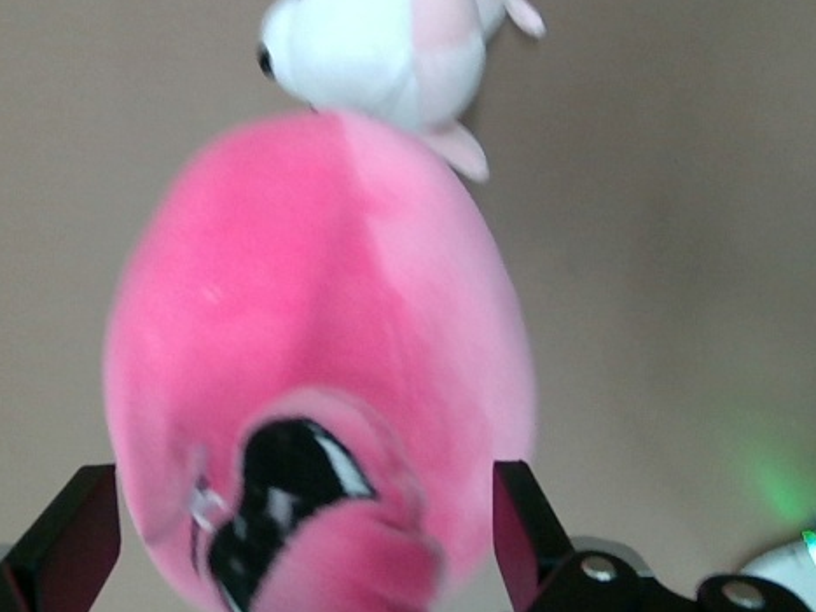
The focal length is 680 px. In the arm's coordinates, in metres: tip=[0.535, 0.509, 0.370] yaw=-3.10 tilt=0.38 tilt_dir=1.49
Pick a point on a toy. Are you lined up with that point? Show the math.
Toy: at (313, 315)
Where the gripper would land: (305, 476)
Gap right in the image ≈ 0.001 m
Gap up in the image ≈ 0.034 m
Image right, in the arm's axes = (cos(yaw), sin(yaw)) = (cos(-3.10), sin(-3.10)) = (-0.999, -0.042)
Image up, in the arm's axes = (-sin(yaw), cos(yaw)) = (0.042, -0.999)
Move = gap right × image right + gap up × image up = 0.001 × (-0.999, -0.042) + 0.034 × (0.042, -0.999) = (0.000, -0.034) m
Goal = tip + move = (0.535, 0.509) + (0.000, -0.034) = (0.535, 0.475) m
Length of the move = √(0.000² + (-0.034)²) = 0.034 m
Lined up (within 0.02 m)? 0.034 ≥ 0.02, so no
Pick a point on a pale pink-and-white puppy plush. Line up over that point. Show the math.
Pale pink-and-white puppy plush: at (390, 28)
Where the gripper would land: (305, 476)
Gap right in the image ≈ 0.022 m
Gap up in the image ≈ 0.064 m
Image right, in the arm's axes = (cos(yaw), sin(yaw)) = (cos(-3.10), sin(-3.10)) = (-0.999, -0.042)
Image up, in the arm's axes = (-sin(yaw), cos(yaw)) = (0.042, -0.999)
Move = gap right × image right + gap up × image up = 0.022 × (-0.999, -0.042) + 0.064 × (0.042, -0.999) = (-0.019, -0.065) m
Goal = tip + move = (0.535, 0.509) + (-0.019, -0.065) = (0.516, 0.444) m
Length of the move = √((-0.019)² + (-0.065)²) = 0.068 m
Already lined up (within 0.02 m)? 0.068 ≥ 0.02, so no
